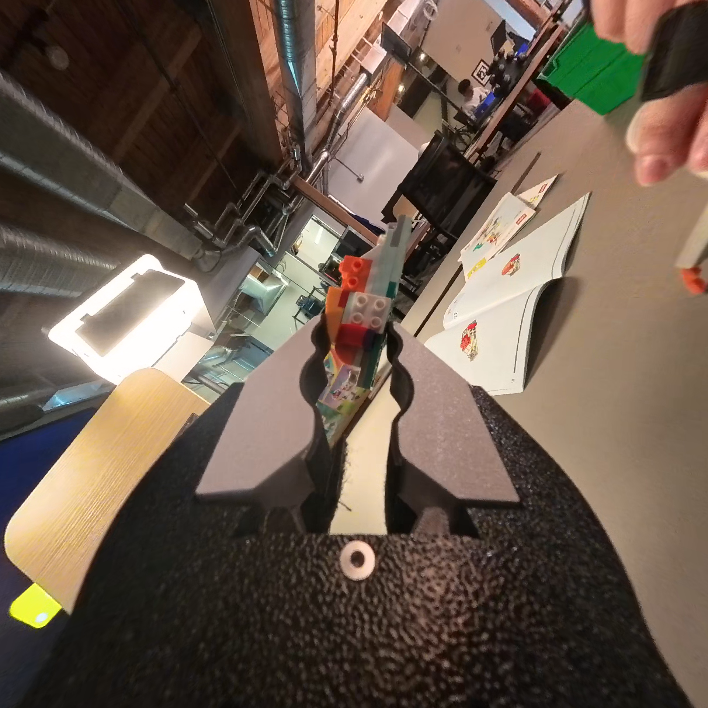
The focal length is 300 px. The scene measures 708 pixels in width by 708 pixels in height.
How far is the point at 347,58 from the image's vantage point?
15.877 feet

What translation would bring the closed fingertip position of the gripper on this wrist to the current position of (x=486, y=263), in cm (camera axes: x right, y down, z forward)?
(19.8, -12.0, 29.2)

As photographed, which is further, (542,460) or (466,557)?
(542,460)

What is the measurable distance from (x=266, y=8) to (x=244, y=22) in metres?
0.716

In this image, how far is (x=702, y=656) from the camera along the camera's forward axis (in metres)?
0.092

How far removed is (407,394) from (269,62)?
5078 millimetres

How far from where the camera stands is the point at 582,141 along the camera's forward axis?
0.414 metres

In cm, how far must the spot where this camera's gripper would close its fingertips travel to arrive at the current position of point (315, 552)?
11.3

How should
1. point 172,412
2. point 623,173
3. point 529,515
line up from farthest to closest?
point 172,412, point 623,173, point 529,515

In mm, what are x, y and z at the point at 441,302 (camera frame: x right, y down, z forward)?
(157, -92, 530)

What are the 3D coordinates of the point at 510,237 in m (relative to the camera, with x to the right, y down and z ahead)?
(0.222, -0.165, 0.420)

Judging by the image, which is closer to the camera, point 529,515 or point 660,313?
point 529,515

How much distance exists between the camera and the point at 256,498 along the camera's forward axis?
63 mm

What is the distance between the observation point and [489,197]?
696mm

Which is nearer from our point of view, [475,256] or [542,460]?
[542,460]

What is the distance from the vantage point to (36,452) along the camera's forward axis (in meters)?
1.517

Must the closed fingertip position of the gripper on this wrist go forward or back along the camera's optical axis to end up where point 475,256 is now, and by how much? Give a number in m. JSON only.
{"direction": "forward", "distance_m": 0.359}

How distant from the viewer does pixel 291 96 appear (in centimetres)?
359.2

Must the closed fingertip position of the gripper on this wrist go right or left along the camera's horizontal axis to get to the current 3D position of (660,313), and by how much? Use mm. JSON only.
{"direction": "right", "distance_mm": 174}

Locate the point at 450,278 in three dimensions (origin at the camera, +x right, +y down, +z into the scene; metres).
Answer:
(0.185, -0.144, 0.568)

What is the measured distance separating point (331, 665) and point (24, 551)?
0.688m

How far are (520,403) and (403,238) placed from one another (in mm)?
162

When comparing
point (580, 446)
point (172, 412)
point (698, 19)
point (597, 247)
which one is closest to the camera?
point (698, 19)

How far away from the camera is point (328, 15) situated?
150.42 inches

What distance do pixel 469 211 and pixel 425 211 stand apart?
1.050 feet

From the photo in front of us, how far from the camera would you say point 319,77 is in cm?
461.1

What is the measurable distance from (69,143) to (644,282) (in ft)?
9.514
